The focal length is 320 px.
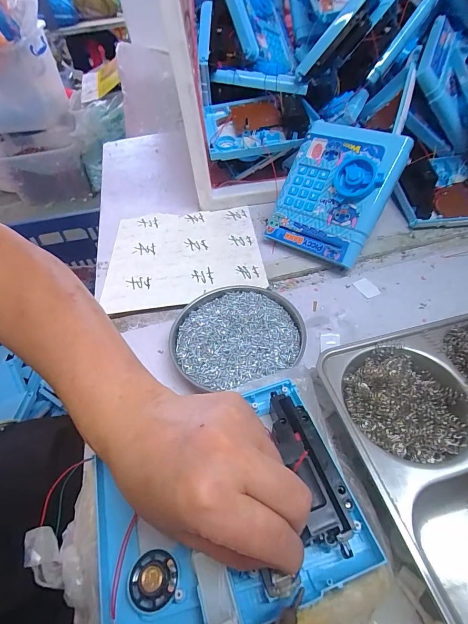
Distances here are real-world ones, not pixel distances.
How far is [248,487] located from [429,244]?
0.418 metres

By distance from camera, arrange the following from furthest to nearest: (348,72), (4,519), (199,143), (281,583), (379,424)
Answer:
1. (348,72)
2. (199,143)
3. (4,519)
4. (379,424)
5. (281,583)

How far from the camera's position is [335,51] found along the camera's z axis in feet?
1.619

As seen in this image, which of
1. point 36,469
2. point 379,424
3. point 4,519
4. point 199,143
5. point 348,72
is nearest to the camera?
point 379,424

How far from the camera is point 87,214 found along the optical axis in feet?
3.556

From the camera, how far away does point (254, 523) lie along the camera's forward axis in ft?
0.492

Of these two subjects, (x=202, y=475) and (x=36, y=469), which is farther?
(x=36, y=469)

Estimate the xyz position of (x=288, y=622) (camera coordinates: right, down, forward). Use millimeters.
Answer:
(27, 151, 158)

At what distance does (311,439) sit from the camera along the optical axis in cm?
23.0

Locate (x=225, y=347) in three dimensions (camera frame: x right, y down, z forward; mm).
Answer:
(-8, 36, 332)

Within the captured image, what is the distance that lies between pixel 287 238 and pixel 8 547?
432mm

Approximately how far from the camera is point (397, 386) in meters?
0.271

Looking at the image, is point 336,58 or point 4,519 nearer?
point 4,519

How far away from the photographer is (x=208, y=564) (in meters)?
0.194

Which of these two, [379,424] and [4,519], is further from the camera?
[4,519]

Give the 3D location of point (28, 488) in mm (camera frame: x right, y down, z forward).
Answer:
(-218, 187, 343)

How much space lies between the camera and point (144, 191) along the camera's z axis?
613 millimetres

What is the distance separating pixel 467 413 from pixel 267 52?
61.5cm

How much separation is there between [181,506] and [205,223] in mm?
432

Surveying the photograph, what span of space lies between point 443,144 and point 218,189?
35.5 centimetres

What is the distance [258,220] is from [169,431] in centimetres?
40.2

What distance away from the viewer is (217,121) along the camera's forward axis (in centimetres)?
55.1

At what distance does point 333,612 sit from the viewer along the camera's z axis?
18.0cm
